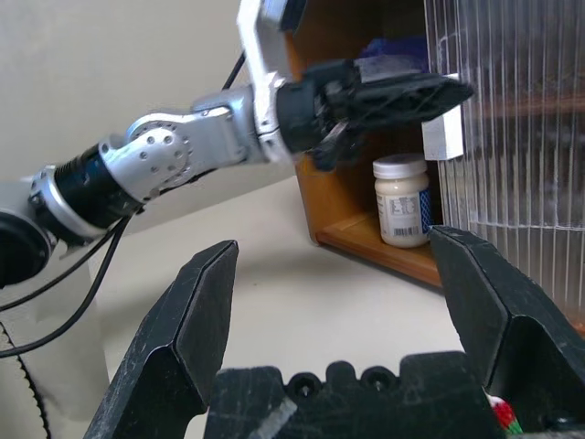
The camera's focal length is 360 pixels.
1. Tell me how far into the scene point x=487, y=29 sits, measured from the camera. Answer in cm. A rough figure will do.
24
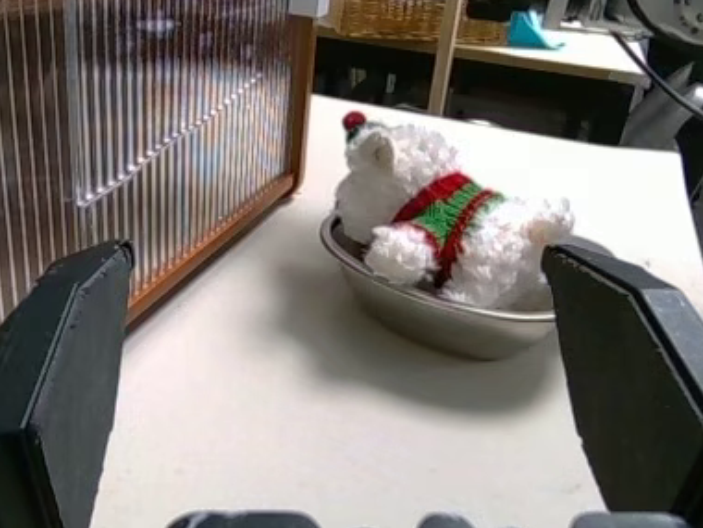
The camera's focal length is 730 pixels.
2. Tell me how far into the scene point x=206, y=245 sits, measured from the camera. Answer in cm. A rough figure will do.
41
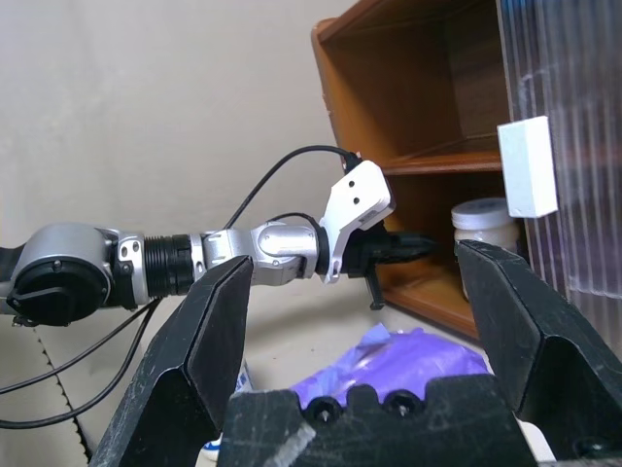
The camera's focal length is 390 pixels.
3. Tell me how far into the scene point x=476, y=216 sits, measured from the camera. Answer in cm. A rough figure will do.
35
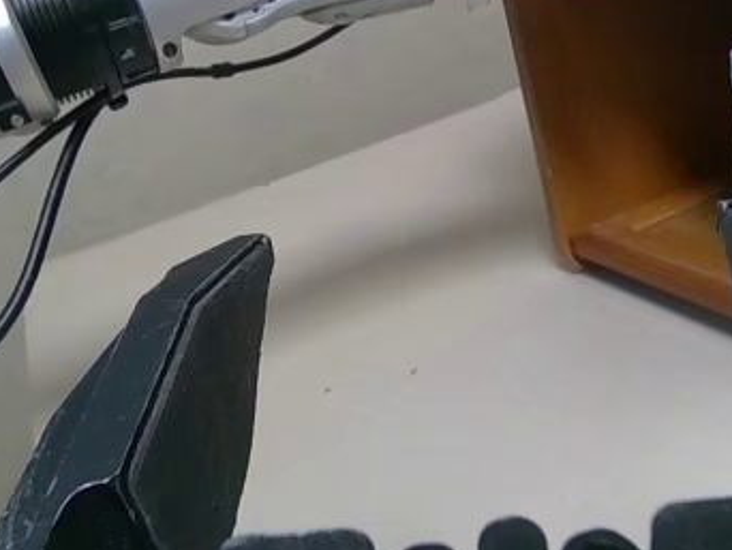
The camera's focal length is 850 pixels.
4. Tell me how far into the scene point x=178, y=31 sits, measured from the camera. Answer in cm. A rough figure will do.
31
